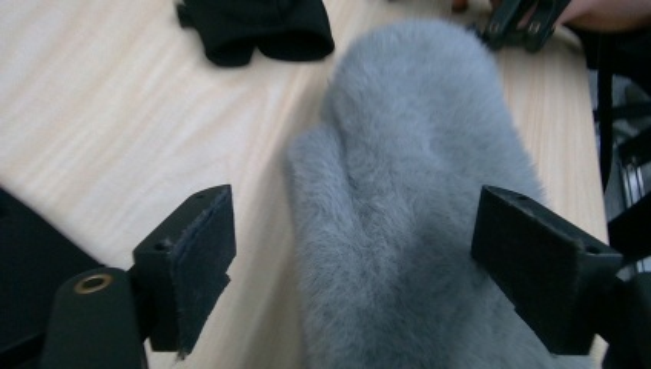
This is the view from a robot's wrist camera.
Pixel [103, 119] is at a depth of 17.3 cm.
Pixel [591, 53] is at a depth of 31.3 cm.
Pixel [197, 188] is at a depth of 16.7 cm.
